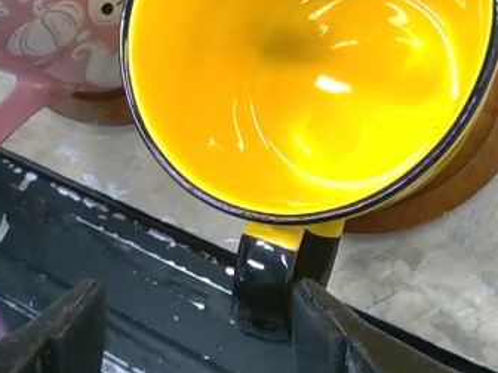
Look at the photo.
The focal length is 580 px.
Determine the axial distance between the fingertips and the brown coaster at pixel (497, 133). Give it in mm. Something like 62 mm.
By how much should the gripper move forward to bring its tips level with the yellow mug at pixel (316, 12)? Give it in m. 0.084 m more.
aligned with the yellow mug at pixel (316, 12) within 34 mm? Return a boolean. False
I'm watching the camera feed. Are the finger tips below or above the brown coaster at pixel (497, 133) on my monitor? In the shot, the finger tips are below the brown coaster at pixel (497, 133).
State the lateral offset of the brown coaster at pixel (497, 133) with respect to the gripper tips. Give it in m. 0.097 m right or so.
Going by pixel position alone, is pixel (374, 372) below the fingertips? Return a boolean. True.
